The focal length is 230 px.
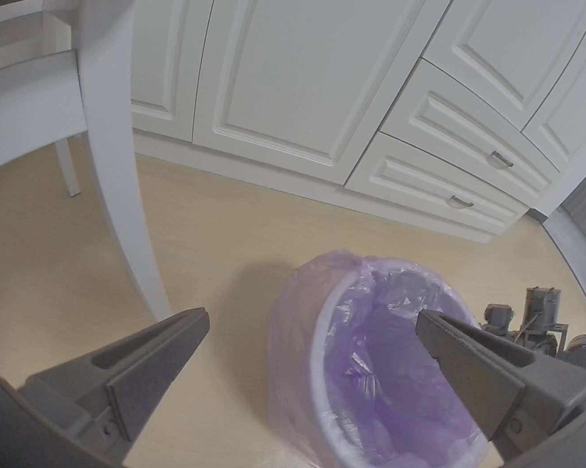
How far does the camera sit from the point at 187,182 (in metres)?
0.546

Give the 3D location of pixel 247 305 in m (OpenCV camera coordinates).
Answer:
(-0.083, 0.132, 0.420)

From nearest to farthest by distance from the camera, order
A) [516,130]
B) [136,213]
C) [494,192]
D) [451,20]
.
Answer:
[136,213], [451,20], [516,130], [494,192]

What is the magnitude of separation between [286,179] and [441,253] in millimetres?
574

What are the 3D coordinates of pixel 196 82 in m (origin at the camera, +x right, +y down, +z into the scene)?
(-0.204, -0.301, 0.390)

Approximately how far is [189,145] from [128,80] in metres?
0.491

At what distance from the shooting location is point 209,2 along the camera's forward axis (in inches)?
10.62

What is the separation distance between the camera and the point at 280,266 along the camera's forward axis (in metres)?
0.496

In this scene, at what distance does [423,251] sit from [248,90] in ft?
2.210

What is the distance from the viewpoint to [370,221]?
2.246ft

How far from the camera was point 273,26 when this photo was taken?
0.308 meters

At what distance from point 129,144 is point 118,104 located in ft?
0.085

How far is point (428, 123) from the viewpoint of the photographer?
1.430 ft

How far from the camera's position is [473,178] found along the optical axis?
548mm

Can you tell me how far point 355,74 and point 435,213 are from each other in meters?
0.528

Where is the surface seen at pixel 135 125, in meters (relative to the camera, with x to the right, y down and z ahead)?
(-0.386, -0.248, 0.460)

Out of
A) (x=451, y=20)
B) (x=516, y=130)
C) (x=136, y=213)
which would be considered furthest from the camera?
(x=516, y=130)

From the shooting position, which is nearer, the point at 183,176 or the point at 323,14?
the point at 323,14

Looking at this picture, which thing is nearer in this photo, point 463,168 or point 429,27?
point 429,27

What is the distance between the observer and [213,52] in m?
0.344

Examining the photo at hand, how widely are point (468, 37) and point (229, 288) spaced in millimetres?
687

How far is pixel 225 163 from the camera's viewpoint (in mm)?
563

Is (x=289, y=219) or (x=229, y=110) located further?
(x=289, y=219)
